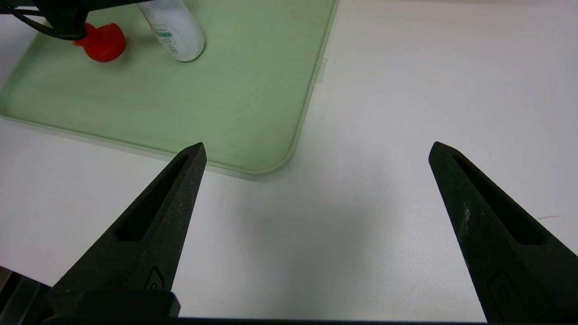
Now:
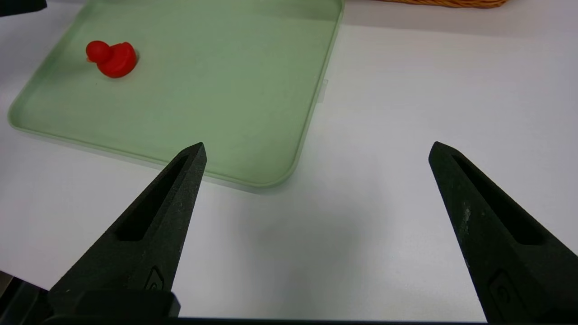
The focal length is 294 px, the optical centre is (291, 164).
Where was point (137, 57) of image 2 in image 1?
[126, 39]
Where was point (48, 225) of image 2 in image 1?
[45, 217]
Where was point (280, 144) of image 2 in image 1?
[277, 128]
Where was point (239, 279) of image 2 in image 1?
[238, 269]
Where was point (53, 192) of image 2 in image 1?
[48, 184]
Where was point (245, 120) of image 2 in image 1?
[241, 104]
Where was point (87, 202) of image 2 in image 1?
[82, 193]
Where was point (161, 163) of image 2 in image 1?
[158, 152]
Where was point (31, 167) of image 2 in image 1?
[24, 158]
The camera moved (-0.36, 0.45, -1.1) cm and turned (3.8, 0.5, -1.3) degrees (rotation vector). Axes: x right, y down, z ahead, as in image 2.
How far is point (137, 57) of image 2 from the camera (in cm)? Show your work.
Match in image 1: (126, 39)
Lens distortion: small
Without the rotation = (126, 39) rotated by (-3.8, -0.5, 1.3) degrees = (130, 57)
Parallax in x = 130 - 137 = -7 px, too small to triangulate
Estimated depth ≈ 38.0 cm
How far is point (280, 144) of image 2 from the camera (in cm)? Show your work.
Match in image 1: (277, 128)
Lens distortion: small
Without the rotation = (277, 128) rotated by (-3.8, -0.5, 1.3) degrees = (275, 147)
Parallax in x = 275 - 280 = -5 px, too small to triangulate
Estimated depth ≈ 29.5 cm
